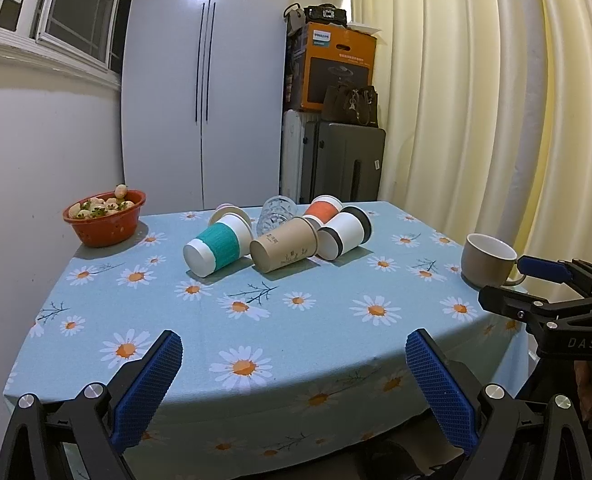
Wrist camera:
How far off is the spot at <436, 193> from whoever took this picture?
About 1.164m.
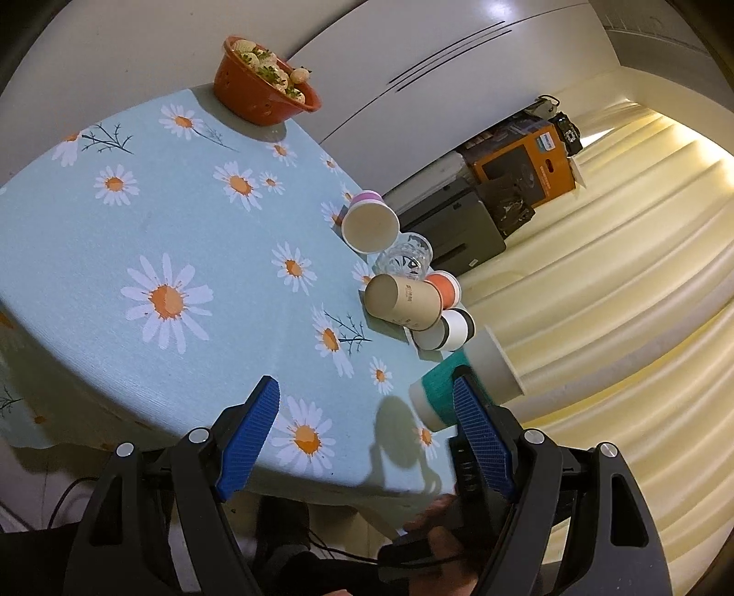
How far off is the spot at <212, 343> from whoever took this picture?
About 0.160m.
